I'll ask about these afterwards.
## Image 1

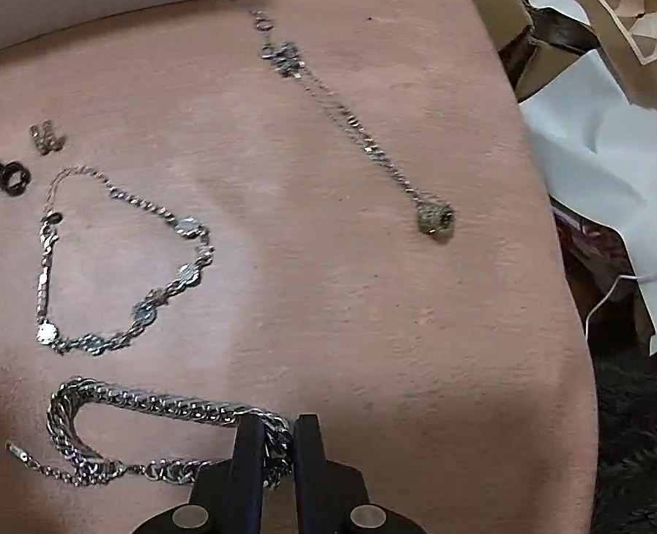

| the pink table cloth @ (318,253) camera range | 148 mm |
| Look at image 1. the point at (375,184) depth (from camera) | 156 mm |
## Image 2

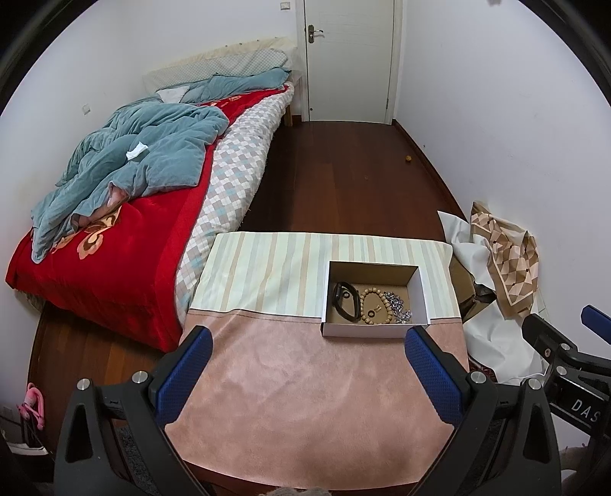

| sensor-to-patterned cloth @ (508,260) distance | 653 mm |
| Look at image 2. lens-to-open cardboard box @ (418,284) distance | 399 mm |
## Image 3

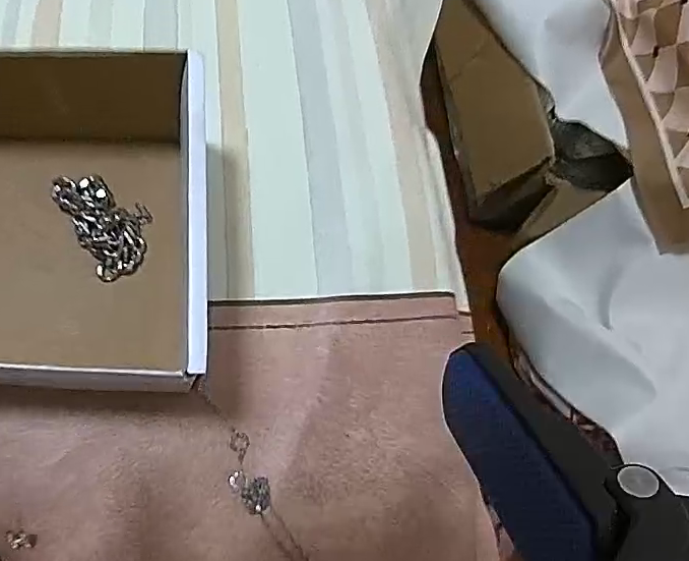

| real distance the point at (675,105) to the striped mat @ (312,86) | 517 mm |
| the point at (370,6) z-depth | 330 mm |
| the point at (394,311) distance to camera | 285 mm |
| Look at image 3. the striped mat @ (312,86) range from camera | 307 mm |
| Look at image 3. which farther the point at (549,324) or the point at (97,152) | The point at (549,324) |
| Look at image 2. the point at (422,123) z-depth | 1447 mm |
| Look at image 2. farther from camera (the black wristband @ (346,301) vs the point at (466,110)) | The point at (466,110) |
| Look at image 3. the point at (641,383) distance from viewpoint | 605 mm |
